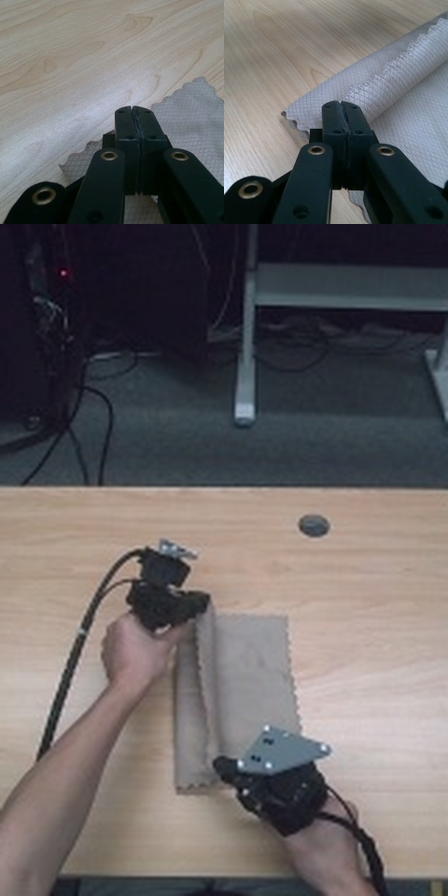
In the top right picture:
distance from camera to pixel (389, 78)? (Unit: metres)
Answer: Roughly 0.153 m.
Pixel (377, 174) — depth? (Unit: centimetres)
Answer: Roughly 6.6 cm.
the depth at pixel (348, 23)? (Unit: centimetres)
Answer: Roughly 23.9 cm.
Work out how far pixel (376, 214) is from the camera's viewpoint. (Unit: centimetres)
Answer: Roughly 6.7 cm.
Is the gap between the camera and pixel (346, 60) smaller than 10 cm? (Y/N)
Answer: N.
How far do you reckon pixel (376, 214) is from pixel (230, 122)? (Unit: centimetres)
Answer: Roughly 13.2 cm.
